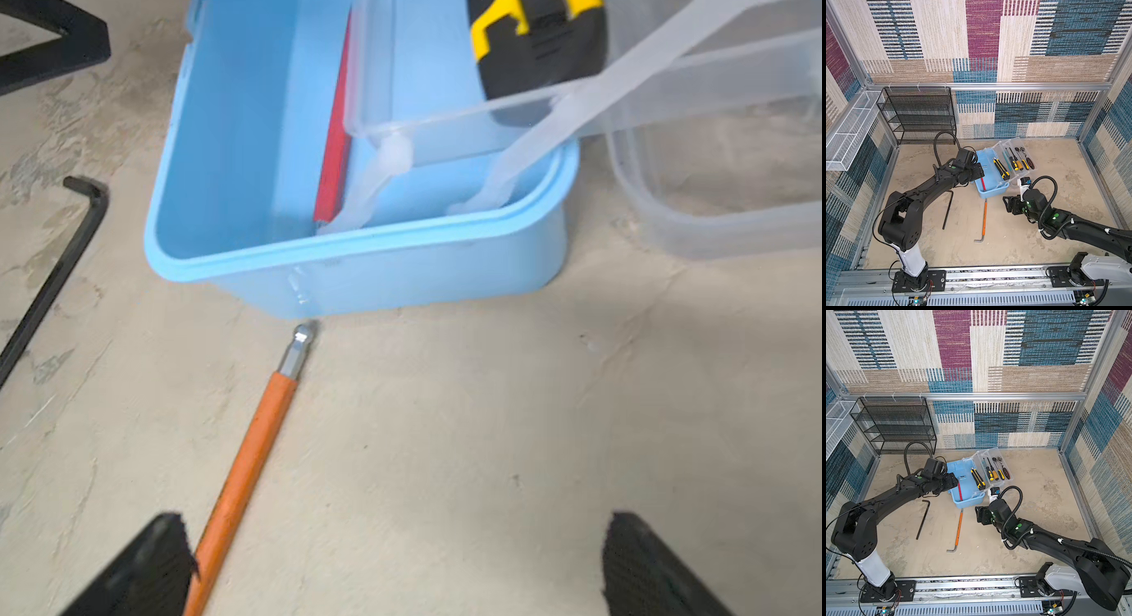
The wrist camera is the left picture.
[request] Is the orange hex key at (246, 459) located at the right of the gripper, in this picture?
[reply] no
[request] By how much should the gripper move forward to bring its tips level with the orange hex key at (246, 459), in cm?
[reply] 10.4
